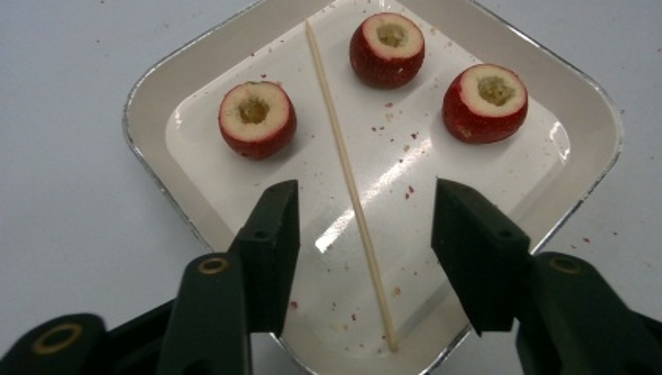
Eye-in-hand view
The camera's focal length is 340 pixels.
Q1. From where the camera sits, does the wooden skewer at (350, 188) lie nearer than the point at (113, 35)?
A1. Yes

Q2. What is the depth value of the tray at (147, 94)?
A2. 13.7 centimetres

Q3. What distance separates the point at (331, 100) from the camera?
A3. 14.9 centimetres

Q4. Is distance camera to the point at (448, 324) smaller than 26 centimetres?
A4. Yes

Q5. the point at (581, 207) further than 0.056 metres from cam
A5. Yes

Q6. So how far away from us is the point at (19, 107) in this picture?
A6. 15.4 centimetres

